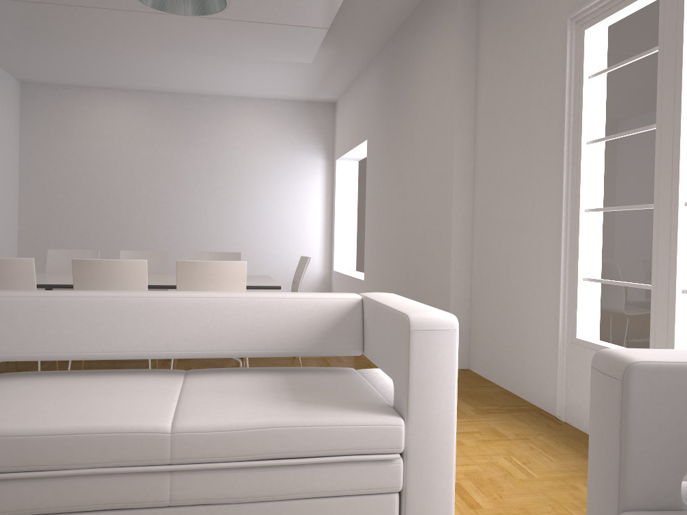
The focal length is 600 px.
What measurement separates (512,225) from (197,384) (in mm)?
2864

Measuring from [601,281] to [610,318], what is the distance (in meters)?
0.22

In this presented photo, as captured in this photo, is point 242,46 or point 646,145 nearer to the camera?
point 646,145

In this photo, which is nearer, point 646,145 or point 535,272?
point 646,145

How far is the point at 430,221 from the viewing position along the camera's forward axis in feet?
18.6

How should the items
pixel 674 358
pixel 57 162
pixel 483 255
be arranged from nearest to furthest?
pixel 674 358, pixel 483 255, pixel 57 162

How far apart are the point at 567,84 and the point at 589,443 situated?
8.98 ft

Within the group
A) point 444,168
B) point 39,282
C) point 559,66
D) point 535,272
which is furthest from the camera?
point 444,168

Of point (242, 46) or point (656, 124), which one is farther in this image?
point (242, 46)

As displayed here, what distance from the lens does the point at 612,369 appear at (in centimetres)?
144

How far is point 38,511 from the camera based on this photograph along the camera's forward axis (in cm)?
180

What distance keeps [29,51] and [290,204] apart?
4561mm

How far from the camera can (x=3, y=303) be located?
235 centimetres

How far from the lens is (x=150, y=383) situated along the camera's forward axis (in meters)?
2.33

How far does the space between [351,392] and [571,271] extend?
199cm

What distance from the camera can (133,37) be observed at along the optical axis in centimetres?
681

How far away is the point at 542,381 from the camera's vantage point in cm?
401

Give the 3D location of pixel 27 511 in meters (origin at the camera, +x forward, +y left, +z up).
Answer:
(1.79, 0.93, -0.75)

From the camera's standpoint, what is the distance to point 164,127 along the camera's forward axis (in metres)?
10.2

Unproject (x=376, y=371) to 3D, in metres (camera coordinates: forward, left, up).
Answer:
(2.73, -0.15, -0.51)

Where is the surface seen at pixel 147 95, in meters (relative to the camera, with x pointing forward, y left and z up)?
(10.08, 3.30, 2.72)

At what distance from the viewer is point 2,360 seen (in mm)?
2340

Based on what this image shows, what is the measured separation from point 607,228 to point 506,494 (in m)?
1.62
